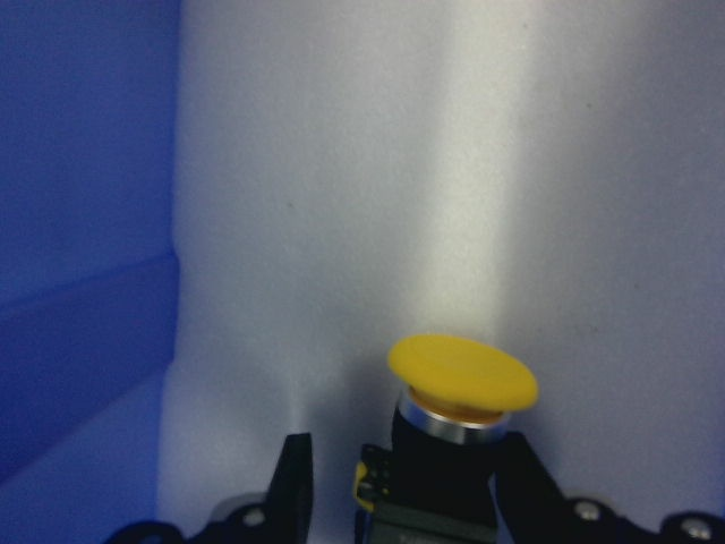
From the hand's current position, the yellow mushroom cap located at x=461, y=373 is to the right.
